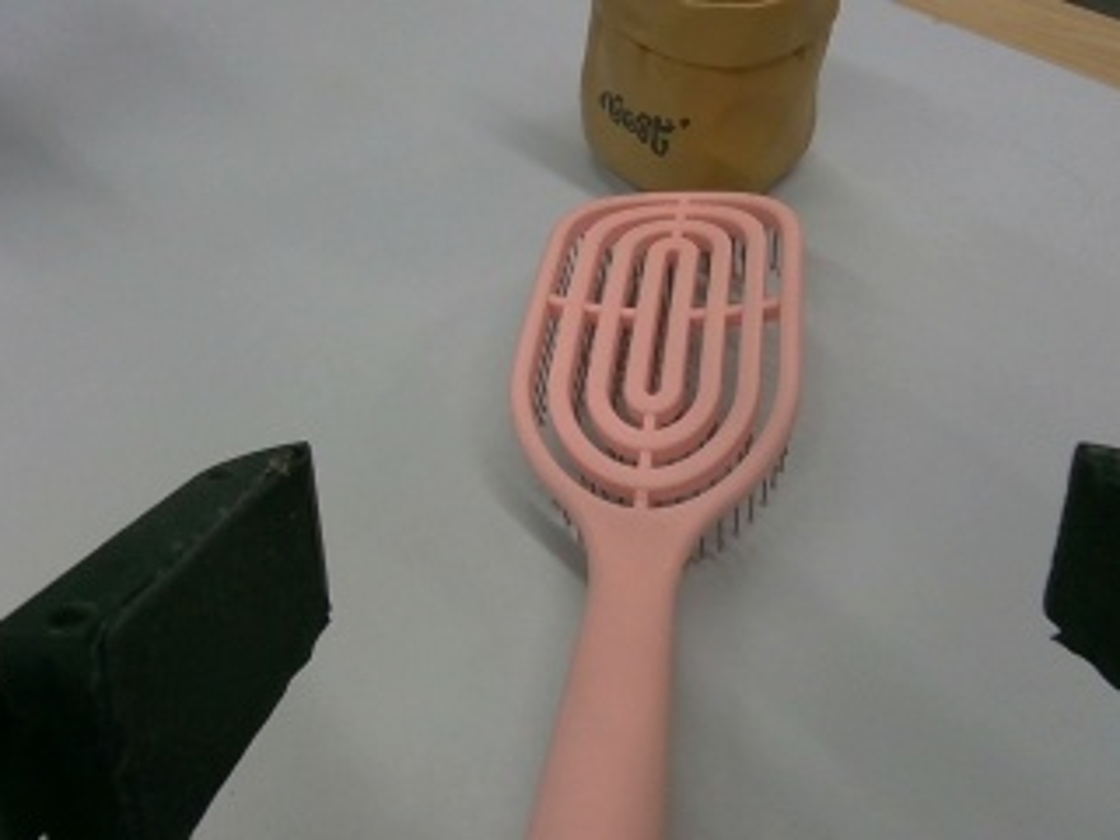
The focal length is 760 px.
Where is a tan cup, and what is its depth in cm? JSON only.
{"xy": [701, 75], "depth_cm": 22.5}
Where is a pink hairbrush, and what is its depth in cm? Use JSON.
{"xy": [659, 341], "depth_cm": 20.1}
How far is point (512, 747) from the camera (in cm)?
17.2
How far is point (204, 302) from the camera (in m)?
0.254
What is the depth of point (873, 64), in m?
0.323
